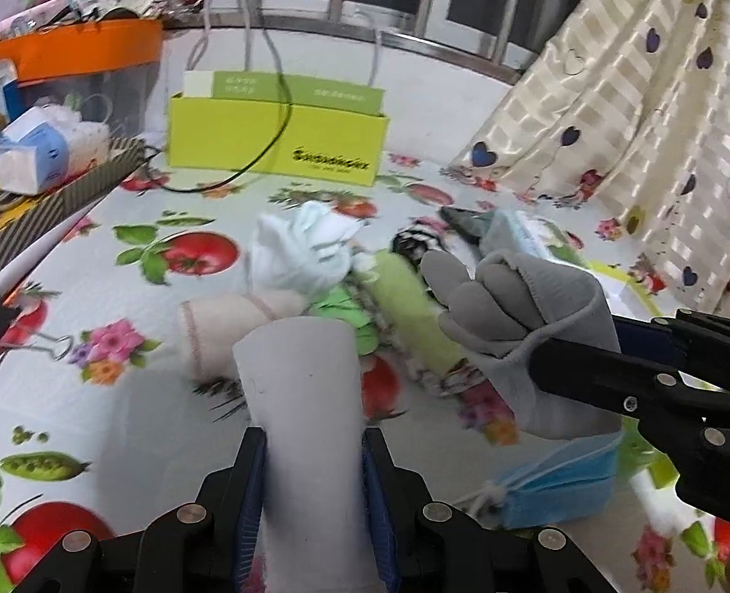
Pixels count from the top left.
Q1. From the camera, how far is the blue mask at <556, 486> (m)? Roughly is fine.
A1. 0.17 m.

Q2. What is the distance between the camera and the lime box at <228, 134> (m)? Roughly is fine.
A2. 0.42 m.

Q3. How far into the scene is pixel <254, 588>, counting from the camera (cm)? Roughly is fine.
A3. 12 cm.

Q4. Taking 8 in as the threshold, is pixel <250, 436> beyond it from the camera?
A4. No.

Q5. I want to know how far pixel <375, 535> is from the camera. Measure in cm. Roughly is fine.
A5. 8 cm.

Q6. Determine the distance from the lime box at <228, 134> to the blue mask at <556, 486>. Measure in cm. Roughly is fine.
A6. 47 cm.

